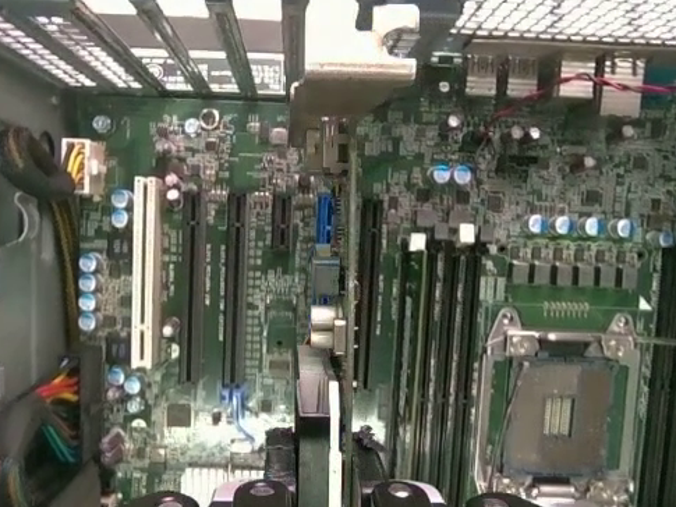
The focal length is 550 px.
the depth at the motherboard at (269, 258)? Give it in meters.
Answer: Maybe 0.255m.
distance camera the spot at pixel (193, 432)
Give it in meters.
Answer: 0.255m from the camera.
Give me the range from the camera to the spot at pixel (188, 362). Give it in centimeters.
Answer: The spot at pixel (188, 362) sits about 25.2cm away.
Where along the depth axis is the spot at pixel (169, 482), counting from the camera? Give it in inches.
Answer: The spot at pixel (169, 482) sits about 10.0in away.
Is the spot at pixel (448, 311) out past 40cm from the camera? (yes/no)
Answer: no
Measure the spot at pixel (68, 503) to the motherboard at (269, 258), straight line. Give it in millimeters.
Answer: Around 132mm.
